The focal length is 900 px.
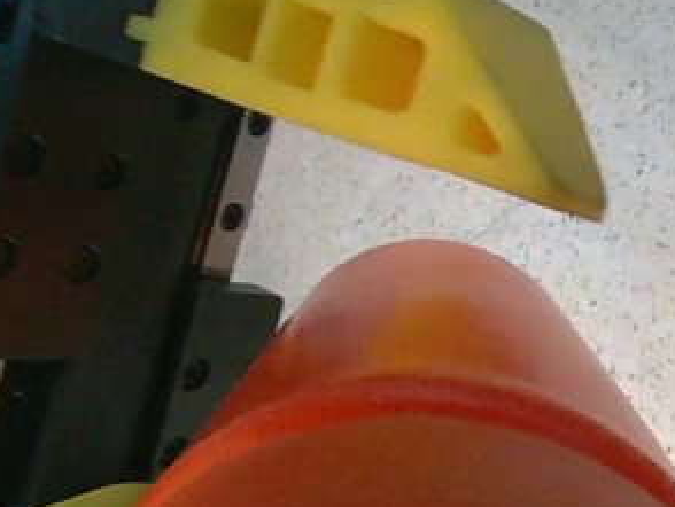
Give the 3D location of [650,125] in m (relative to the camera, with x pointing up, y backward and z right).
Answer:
(0.052, -0.354, 0.127)

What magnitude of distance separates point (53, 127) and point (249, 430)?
90 millimetres

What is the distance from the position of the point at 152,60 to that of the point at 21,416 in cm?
7.3

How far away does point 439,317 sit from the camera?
0.086m

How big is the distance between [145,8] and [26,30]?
2.5 centimetres

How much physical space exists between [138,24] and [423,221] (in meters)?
0.360

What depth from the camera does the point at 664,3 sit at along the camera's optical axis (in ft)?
1.163

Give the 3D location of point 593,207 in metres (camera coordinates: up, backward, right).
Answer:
(0.006, -0.108, 0.031)

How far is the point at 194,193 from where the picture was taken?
162 mm

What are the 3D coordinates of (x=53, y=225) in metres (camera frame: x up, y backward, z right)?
(0.005, -0.146, -0.045)

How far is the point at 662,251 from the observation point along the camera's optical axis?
1.119 ft

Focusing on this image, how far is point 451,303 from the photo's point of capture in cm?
9.2

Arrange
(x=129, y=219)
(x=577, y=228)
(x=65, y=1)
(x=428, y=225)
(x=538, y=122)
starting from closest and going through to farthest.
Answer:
(x=538, y=122)
(x=65, y=1)
(x=129, y=219)
(x=577, y=228)
(x=428, y=225)

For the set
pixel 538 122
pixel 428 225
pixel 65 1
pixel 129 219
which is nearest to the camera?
pixel 538 122

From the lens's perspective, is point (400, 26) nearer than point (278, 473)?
No

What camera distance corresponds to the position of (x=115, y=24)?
125mm

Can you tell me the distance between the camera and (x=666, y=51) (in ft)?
1.150

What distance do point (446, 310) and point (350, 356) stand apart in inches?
0.71

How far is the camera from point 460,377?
0.066 metres

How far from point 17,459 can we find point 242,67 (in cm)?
8.7

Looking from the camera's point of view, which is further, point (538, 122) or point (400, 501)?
point (538, 122)

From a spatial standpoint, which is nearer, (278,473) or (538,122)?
(278,473)

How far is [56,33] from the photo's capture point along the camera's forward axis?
0.434 ft
